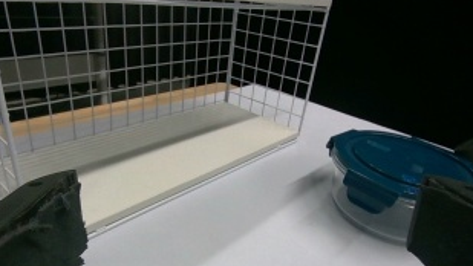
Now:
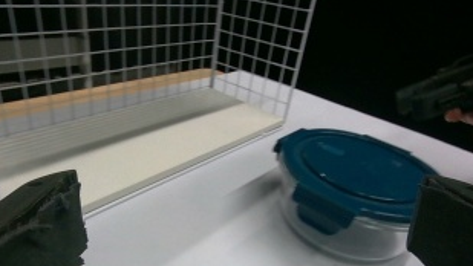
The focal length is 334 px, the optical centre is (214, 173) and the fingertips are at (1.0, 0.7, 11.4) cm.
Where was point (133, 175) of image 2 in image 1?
[154, 187]
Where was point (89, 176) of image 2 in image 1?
[111, 188]
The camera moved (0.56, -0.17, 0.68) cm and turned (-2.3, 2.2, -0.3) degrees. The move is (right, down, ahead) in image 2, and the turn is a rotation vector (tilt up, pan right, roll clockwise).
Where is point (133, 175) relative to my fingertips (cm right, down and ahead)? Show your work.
In image 1: (154, 187)
Lens distortion: small
Without the rotation = (154, 187) rotated by (2.3, -2.2, 0.3) degrees = (141, 173)
Parallax in x = 141 − 133 = 8 px, too small to triangulate
Depth by eye ≈ 33.5 cm
Right of the camera = (x − centre x) × depth / focal length = (133 − 214) × 33.5 / 334 = -8.1 cm
Down from the camera = (y − centre y) × depth / focal length = (175 − 173) × 33.5 / 334 = 0.2 cm
Offset = (right, down, depth) − fingertips = (-8.1, 0.2, 33.5) − (1.0, 0.7, 11.4) = (-9.1, -0.5, 22.1) cm
Between the fingers? no
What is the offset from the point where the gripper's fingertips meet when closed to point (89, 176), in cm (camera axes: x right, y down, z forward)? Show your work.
In image 1: (111, 188)
Lens distortion: small
Without the rotation = (111, 188) rotated by (2.3, -2.2, 0.3) degrees = (97, 174)
Parallax in x = 97 − 89 = 8 px, too small to triangulate
Depth by eye ≈ 32.1 cm
Right of the camera = (x − centre x) × depth / focal length = (89 − 214) × 32.1 / 334 = -12.0 cm
Down from the camera = (y − centre y) × depth / focal length = (176 − 173) × 32.1 / 334 = 0.3 cm
Offset = (right, down, depth) − fingertips = (-12.0, 0.3, 32.1) − (1.0, 0.7, 11.4) = (-13.0, -0.4, 20.7) cm
Between the fingers? no
